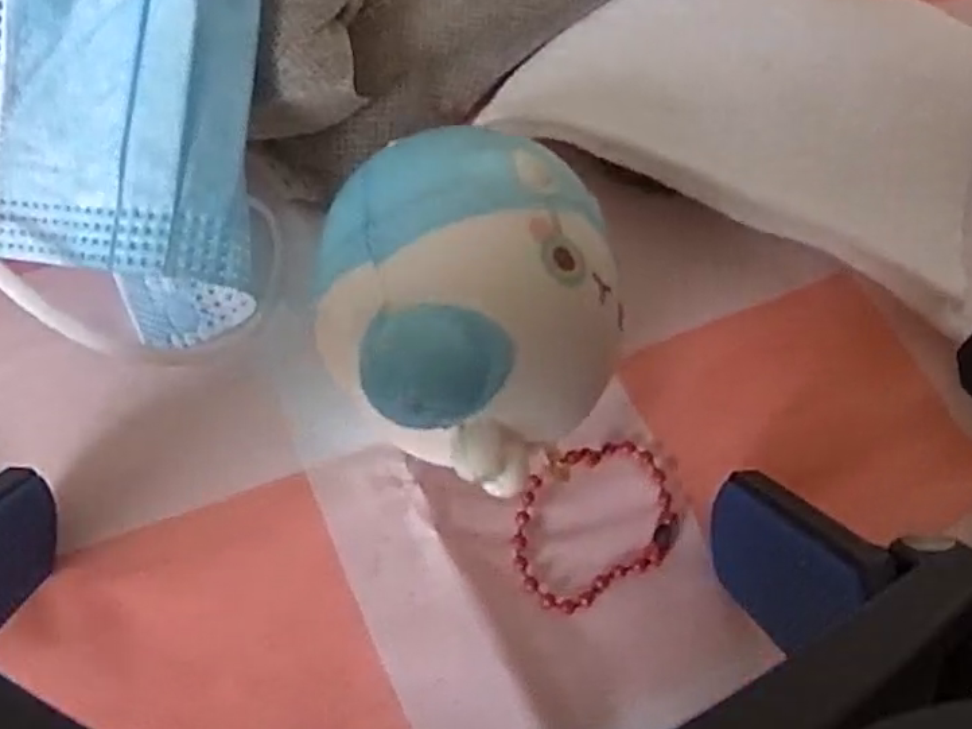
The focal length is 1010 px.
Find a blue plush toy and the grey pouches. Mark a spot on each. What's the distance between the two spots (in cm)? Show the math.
Blue plush toy: pixel (465, 283), depth ≈ 12.6 cm
Grey pouches: pixel (411, 27), depth ≈ 19.1 cm
Gap across the image ≈ 4.7 cm
Depth gap = 19.1 - 12.6 = 6.5 cm
Total distance = sqrt(gap across the image^2 + depth gap^2) = sqrt(4.7^2 + 6.5^2) = 8.0 cm
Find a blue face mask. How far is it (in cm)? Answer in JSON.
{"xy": [88, 14], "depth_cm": 16.3}
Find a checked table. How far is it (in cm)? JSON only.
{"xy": [182, 634], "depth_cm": 13.8}
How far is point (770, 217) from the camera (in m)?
0.166
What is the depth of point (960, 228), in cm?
16.4
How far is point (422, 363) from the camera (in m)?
0.124
